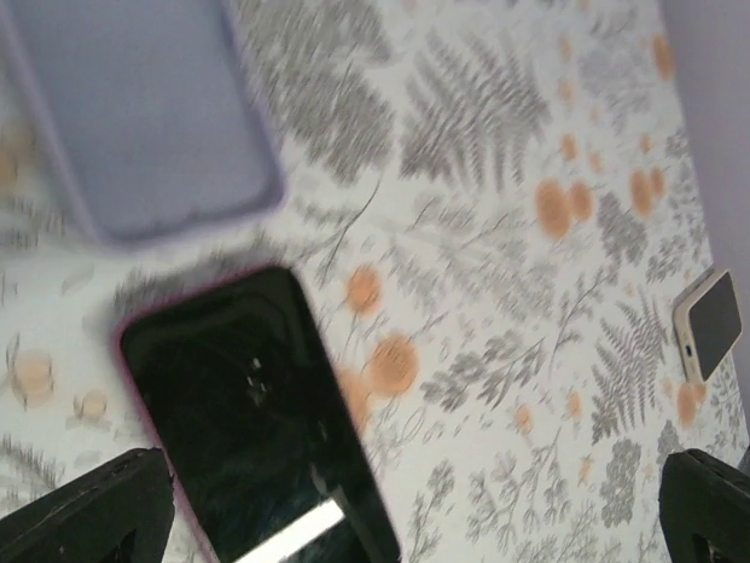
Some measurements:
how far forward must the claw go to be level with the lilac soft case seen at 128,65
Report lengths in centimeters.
Approx. 12.3 centimeters.
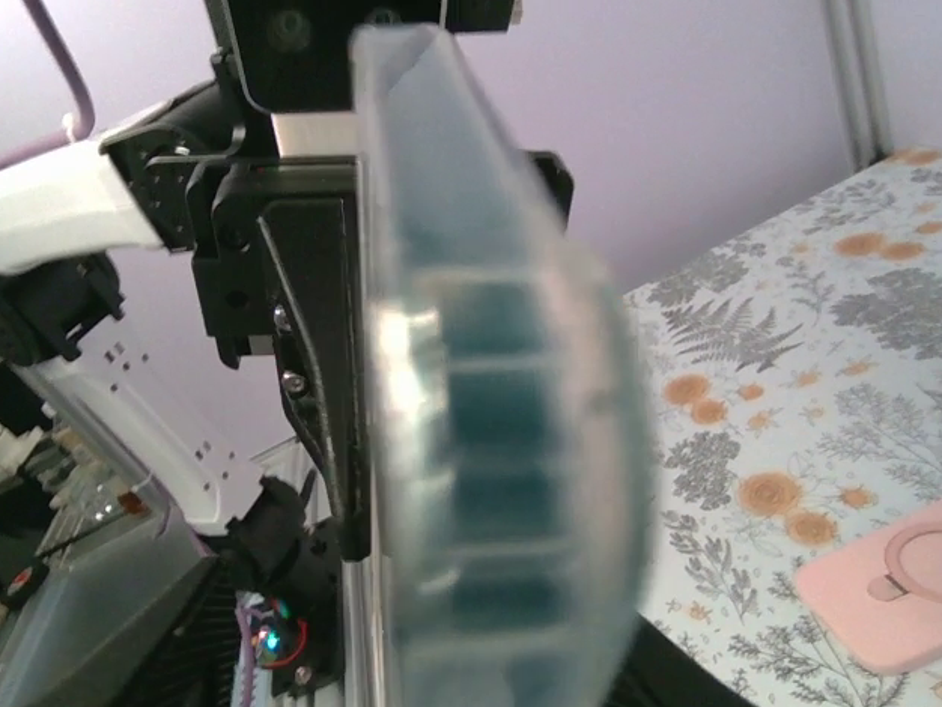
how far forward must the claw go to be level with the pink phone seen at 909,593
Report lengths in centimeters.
Approx. 21.6 centimeters.
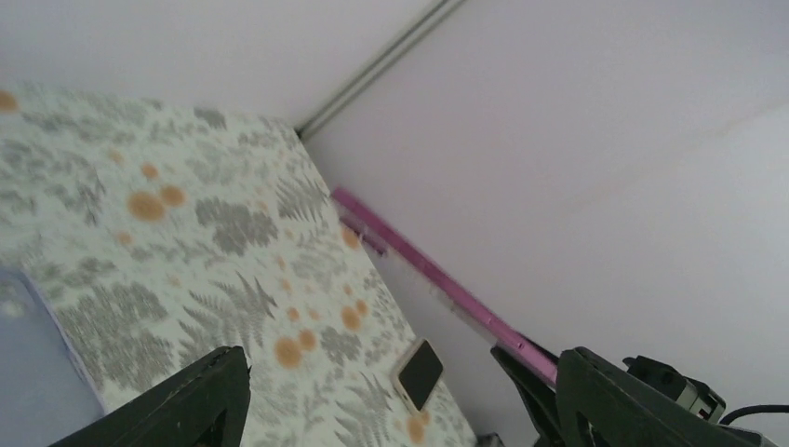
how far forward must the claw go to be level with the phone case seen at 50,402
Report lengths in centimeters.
Approx. 14.1 centimeters.
